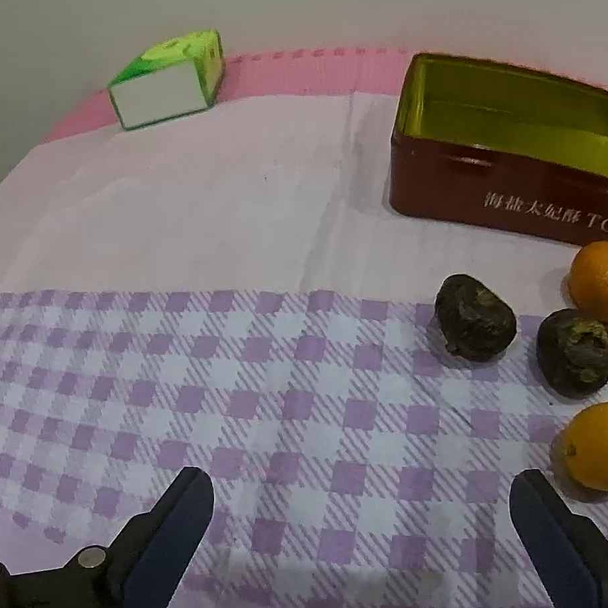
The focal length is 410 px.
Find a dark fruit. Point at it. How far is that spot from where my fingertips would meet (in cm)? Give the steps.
Where the fingertips would meet: at (360, 464), depth ≈ 13.1 cm
Dark fruit: at (478, 324), depth ≈ 15.6 cm
Forward = object depth − fingertip depth = 15.6 − 13.1 = 2.5 cm
Right of the fingertips ≈ 4.6 cm
Down from the fingertips ≈ -4.8 cm
Straight-line distance = √(forward² + right² + down²) = √(2.5² + 4.6² + (-4.8)²) = 7.1 cm
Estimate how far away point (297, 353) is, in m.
0.179
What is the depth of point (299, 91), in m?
0.336
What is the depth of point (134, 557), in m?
0.067
